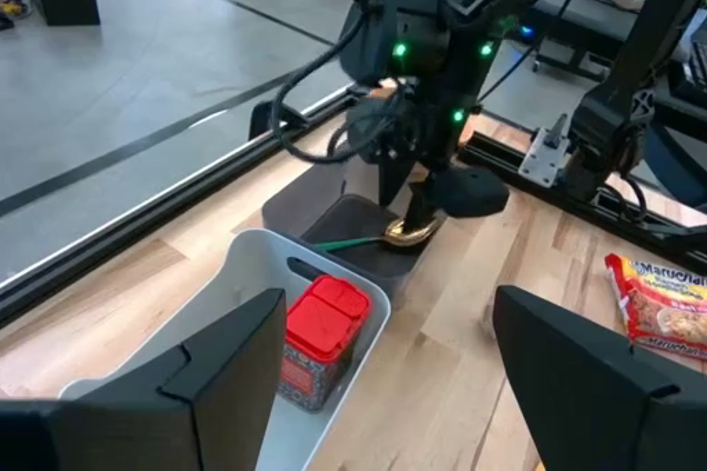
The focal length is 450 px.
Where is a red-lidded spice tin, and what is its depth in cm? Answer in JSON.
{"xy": [327, 314], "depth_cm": 31.2}
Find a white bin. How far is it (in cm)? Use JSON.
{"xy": [269, 263], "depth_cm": 38.6}
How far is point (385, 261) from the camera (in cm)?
48.1
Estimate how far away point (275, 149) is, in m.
0.588
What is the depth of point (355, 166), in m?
0.535
